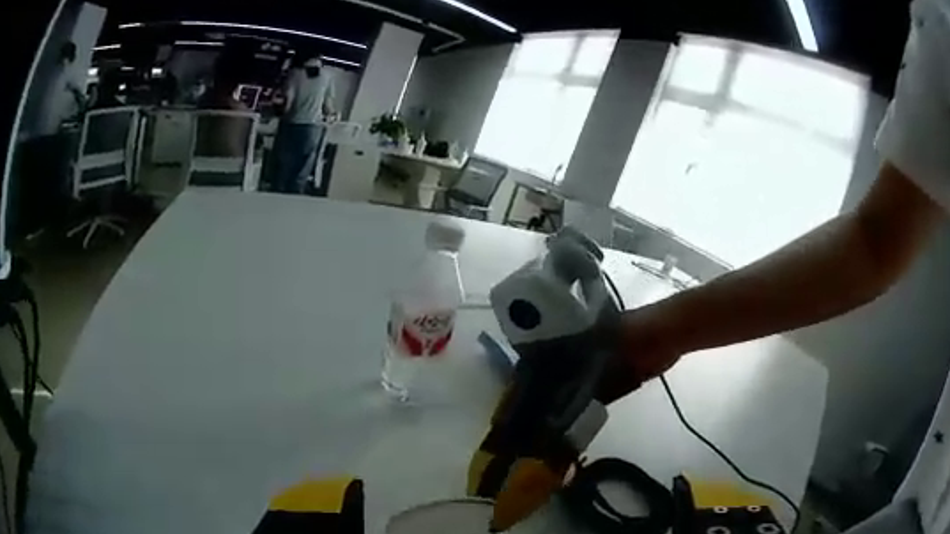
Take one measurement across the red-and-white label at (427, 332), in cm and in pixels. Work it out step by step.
Actual size ≈ 5.4 cm
Opposite edges: (389, 330), (451, 334)
Apparent size = √((451 - 389)² + (334 - 330)²) = 62 px
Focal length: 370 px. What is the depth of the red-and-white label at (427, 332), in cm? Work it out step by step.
Distance from the camera = focal length × actual size / apparent size = 370 × 5.4 / 62 = 32.2 cm
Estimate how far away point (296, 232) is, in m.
0.614
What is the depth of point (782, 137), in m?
1.867
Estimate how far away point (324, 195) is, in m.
2.644
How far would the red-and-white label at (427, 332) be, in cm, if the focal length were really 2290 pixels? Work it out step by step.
Distance from the camera = focal length × actual size / apparent size = 2290 × 5.4 / 62 = 199.5 cm
